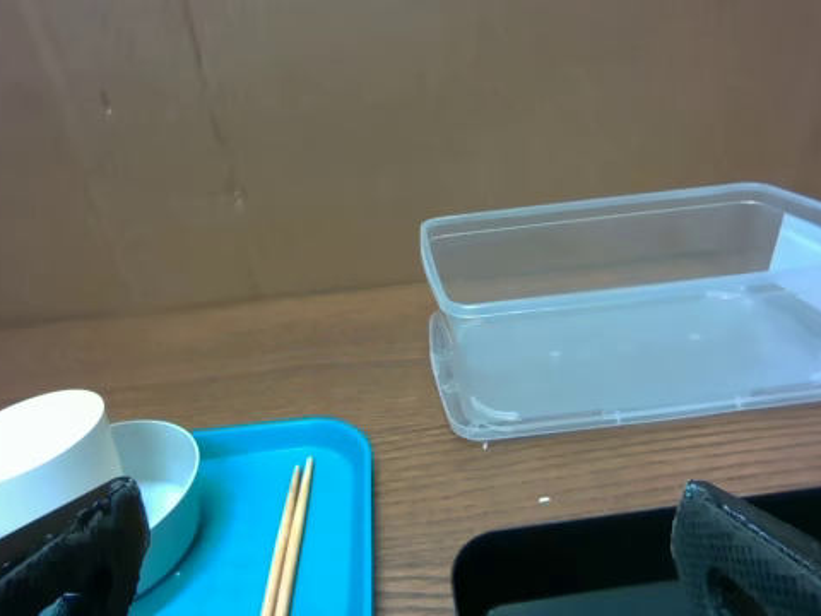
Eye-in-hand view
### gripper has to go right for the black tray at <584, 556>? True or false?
true

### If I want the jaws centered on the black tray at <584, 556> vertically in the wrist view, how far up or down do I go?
Approximately 14.8 centimeters down.

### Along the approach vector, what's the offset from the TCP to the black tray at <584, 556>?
Still 11.9 centimeters.

